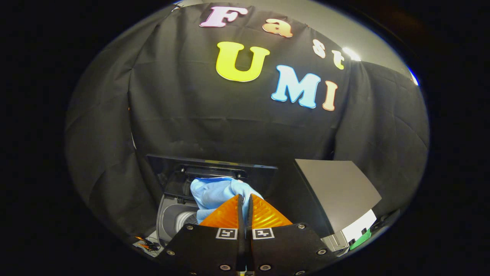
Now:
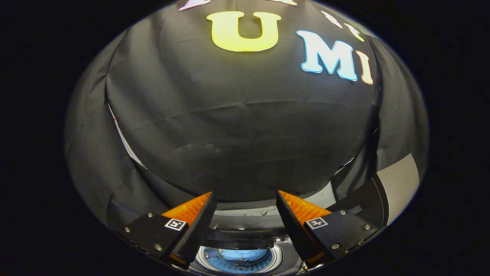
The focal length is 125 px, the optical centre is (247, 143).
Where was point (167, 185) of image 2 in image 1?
[153, 173]
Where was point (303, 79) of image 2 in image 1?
[271, 105]
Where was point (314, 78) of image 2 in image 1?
[279, 105]
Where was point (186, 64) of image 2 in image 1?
[194, 82]
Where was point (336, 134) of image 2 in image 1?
[293, 148]
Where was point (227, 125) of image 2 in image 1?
[212, 131]
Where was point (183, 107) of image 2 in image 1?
[185, 113]
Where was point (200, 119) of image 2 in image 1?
[194, 124]
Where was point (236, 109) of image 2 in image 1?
[220, 121]
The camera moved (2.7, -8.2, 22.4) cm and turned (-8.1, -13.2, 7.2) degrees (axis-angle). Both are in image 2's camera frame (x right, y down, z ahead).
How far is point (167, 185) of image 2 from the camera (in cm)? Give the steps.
In image 1: (153, 173)
Lens distortion: too large to triangulate
Depth ≈ 60.1 cm
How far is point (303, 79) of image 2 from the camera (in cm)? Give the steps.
In image 1: (271, 105)
Lens distortion: too large to triangulate
Depth ≈ 46.8 cm
